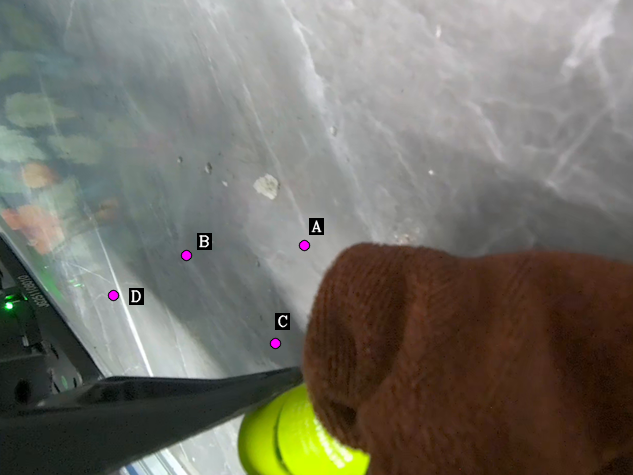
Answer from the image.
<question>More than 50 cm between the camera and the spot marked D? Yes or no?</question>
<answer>no</answer>
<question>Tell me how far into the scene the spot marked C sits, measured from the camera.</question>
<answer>15.2 cm from the camera.</answer>
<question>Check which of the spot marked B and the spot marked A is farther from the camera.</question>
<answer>I think the spot marked B.</answer>
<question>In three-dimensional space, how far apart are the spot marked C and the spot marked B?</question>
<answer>Estimated: 6.5 cm.</answer>
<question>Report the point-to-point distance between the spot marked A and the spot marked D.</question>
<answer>Around 18.3 cm, point to point.</answer>
